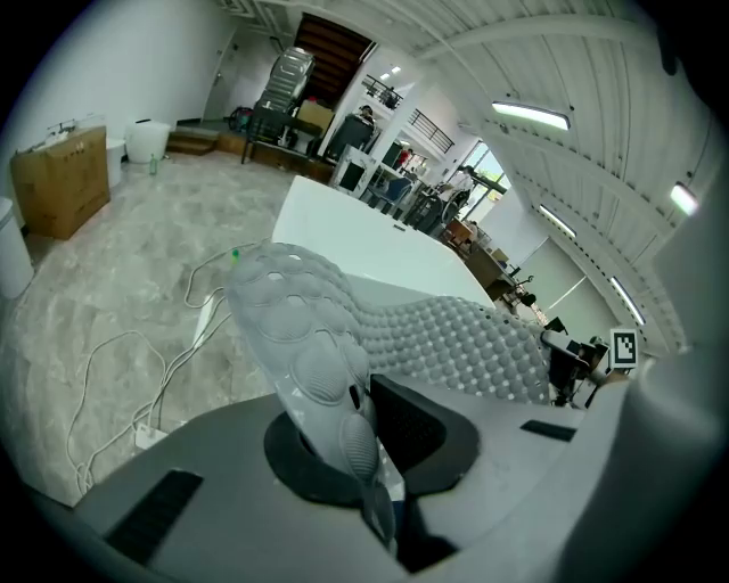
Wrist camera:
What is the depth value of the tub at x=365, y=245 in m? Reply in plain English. The estimated depth of the tub at x=365, y=245 from the camera is 0.65 metres.
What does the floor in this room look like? The floor is grey with a mottled, marble-like pattern.
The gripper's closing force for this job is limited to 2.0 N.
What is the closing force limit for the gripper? The closing force limit is 2.0 N.
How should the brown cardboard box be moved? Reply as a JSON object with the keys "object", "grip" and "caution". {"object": "brown cardboard box", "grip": "support it from underneath or hold it on two opposite sides", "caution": "clear the items on top first and avoid crushing the sides"}
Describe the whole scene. This is a wide, fisheye view of a large indoor room with pale walls and a ribbed white ceiling with strip lights. Two grey, bumpy gripper fingers are in the foreground, in front of a large white surface. Containers and loose cables are on the floor to the left, and furniture and equipment fill the far end of the room.
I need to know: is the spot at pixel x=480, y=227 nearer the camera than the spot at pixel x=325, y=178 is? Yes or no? No
